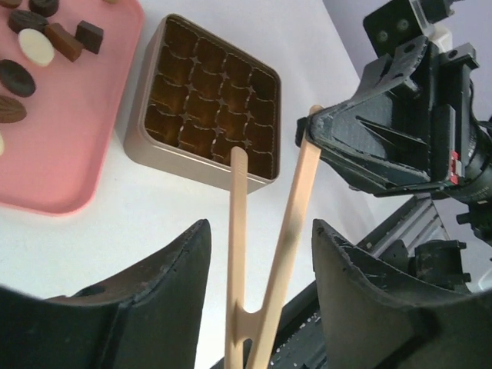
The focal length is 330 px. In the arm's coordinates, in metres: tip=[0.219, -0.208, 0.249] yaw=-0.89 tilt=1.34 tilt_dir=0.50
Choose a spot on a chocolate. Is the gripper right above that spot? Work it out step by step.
Chocolate: at (16, 80)
Going straight down, the gripper lands at: (241, 232)
Gap right in the picture ≈ -0.123 m
Gap up in the picture ≈ 0.171 m
Picture right, in the arm's axes = (cos(yaw), sin(yaw)) = (cos(-0.89), sin(-0.89)) = (0.629, -0.777)
Picture up, in the arm's axes = (-sin(yaw), cos(yaw)) = (0.777, 0.629)
Move = gap right × picture right + gap up × picture up = -0.123 × (0.629, -0.777) + 0.171 × (0.777, 0.629) = (0.056, 0.203) m
Target = tip + move = (0.219, -0.208) + (0.056, 0.203) = (0.275, -0.005) m
Length of the move = √(0.056² + 0.203²) = 0.211 m
Lined up (within 0.02 m)? 0.211 ≥ 0.02, so no
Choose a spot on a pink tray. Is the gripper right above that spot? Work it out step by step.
Pink tray: at (41, 180)
Going straight down, the gripper lands at: (241, 232)
Gap right in the picture ≈ -0.082 m
Gap up in the picture ≈ 0.086 m
Picture right, in the arm's axes = (cos(yaw), sin(yaw)) = (cos(-0.89), sin(-0.89)) = (0.629, -0.777)
Picture up, in the arm's axes = (-sin(yaw), cos(yaw)) = (0.777, 0.629)
Move = gap right × picture right + gap up × picture up = -0.082 × (0.629, -0.777) + 0.086 × (0.777, 0.629) = (0.015, 0.118) m
Target = tip + move = (0.219, -0.208) + (0.015, 0.118) = (0.234, -0.090) m
Length of the move = √(0.015² + 0.118²) = 0.119 m
Lined up (within 0.02 m)? 0.119 ≥ 0.02, so no
